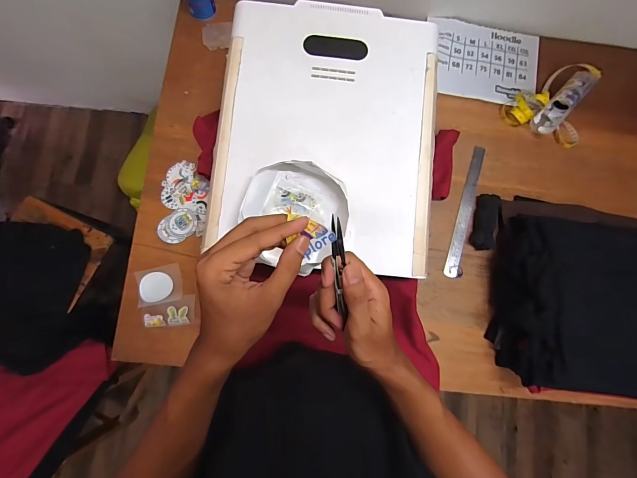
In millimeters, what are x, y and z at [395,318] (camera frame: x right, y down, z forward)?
(159, 163, 668)

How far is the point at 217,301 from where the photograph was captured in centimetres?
26.5

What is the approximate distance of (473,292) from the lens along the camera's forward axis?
2.431 feet

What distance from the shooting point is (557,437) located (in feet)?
4.96

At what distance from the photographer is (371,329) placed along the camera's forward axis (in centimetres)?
30.3

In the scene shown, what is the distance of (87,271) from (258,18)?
841 millimetres

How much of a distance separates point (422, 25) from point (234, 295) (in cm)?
64.3

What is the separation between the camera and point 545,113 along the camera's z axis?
0.81 m

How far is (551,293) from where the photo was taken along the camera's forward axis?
605 mm

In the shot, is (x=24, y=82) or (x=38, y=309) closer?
(x=38, y=309)

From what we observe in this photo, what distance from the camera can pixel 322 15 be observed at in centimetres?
61.7

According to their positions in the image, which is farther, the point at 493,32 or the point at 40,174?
the point at 40,174

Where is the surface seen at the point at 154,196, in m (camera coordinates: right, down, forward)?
(-0.375, -0.096, 0.720)

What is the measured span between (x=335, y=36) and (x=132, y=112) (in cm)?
137.9

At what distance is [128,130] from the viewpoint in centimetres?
158.1

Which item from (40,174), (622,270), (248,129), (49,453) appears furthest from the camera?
(40,174)

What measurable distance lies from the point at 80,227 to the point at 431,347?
3.391 feet

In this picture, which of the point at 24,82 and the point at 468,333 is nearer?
the point at 468,333

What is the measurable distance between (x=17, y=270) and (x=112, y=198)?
2.597ft

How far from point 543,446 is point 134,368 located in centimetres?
176.7

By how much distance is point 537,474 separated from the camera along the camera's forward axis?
1.50 m

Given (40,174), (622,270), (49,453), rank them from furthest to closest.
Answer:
(40,174)
(49,453)
(622,270)

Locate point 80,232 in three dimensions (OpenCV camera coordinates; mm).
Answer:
(-720, -18, 947)
